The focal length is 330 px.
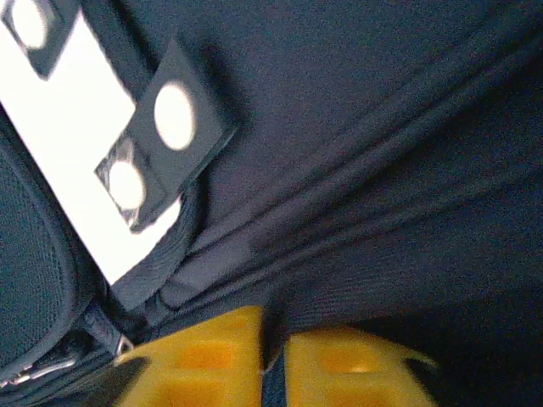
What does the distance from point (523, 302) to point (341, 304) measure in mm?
34

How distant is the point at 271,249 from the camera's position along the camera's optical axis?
0.087 m

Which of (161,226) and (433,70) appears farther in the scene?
(161,226)

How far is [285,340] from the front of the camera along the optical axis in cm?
7.6

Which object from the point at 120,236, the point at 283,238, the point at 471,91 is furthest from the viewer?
the point at 120,236

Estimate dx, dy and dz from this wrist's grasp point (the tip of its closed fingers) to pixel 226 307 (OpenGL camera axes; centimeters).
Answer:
(-1.4, 0.2, -0.6)

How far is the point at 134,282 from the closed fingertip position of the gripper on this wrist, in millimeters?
54

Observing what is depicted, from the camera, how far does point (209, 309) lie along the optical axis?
0.344 ft

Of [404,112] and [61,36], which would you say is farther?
[61,36]

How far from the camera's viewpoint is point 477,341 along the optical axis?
69 mm

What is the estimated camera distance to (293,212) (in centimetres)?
8.0

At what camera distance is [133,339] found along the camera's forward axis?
0.430 ft

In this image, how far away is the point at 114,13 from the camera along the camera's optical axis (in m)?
0.090

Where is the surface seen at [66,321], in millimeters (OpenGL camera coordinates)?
(-84, -49, -137)

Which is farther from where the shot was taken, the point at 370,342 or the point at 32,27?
the point at 32,27

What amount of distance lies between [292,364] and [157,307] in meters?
0.070

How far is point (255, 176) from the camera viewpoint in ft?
0.291

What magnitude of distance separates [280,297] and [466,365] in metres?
0.043

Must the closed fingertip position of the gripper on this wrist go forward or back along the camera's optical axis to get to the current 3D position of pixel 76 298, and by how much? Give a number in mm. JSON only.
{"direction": "forward", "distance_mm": 40}

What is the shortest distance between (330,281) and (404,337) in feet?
0.070

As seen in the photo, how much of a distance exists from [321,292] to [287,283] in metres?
0.012

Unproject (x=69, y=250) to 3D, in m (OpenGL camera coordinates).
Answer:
(-0.078, -0.018, -0.130)

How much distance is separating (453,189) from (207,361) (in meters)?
0.062

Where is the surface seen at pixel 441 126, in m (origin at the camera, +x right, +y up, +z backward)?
(0.033, 0.015, -0.063)

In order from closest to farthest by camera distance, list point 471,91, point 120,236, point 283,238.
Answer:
point 471,91
point 283,238
point 120,236

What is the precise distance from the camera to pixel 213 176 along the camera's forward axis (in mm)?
95

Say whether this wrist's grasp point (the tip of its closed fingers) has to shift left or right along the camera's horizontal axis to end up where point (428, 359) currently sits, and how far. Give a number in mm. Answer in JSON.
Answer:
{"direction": "right", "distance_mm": 29}
